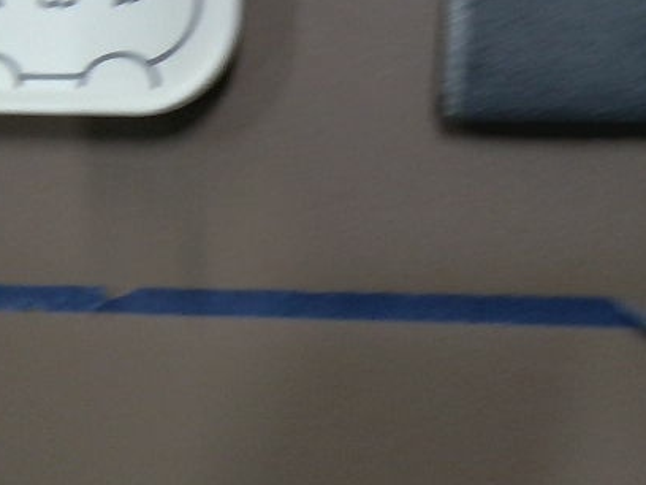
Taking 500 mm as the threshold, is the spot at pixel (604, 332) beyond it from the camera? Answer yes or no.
no
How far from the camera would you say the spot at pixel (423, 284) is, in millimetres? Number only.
234
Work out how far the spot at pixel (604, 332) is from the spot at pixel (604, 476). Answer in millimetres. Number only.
44
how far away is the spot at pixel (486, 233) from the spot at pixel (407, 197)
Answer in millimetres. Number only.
27
